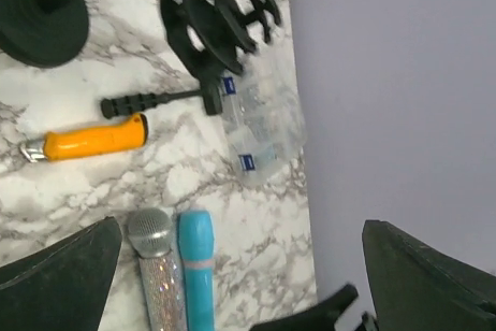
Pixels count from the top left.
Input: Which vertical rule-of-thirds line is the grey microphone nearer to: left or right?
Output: Left.
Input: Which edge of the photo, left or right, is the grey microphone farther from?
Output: Right.
